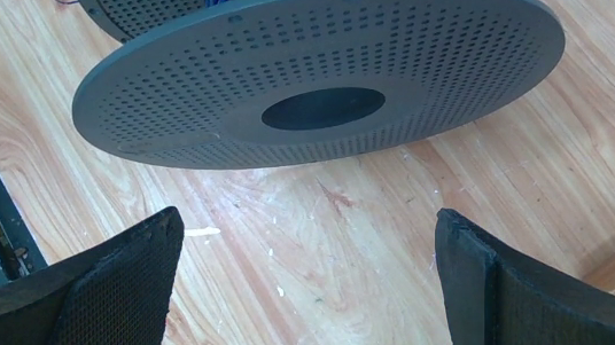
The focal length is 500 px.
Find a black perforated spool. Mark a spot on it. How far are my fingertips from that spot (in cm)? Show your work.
Where the fingertips would meet: at (309, 221), depth ≈ 14.9 cm
Black perforated spool: at (443, 44), depth ≈ 15.7 cm
Forward = object depth - fingertip depth = 15.7 - 14.9 = 0.8 cm
Right of the fingertips ≈ 4.2 cm
Down from the fingertips ≈ -5.5 cm
Total distance = √(forward² + right² + down²) = √(0.8² + 4.2² + (-5.5)²) = 7.0 cm
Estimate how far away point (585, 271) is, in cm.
29.2
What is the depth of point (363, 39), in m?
0.144
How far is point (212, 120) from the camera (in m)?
0.187
